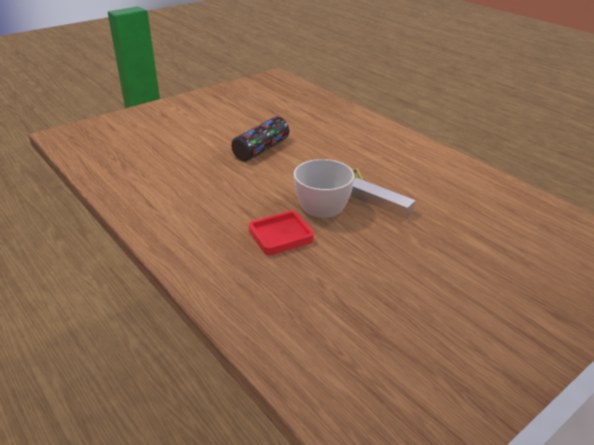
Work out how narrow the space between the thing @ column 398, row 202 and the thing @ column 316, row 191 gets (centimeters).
about 1.4 centimetres
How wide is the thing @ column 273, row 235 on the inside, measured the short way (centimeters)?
about 6.8 centimetres
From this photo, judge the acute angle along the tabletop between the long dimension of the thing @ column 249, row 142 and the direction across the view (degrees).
about 53°
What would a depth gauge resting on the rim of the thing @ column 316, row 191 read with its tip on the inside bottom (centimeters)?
about 5.9 centimetres
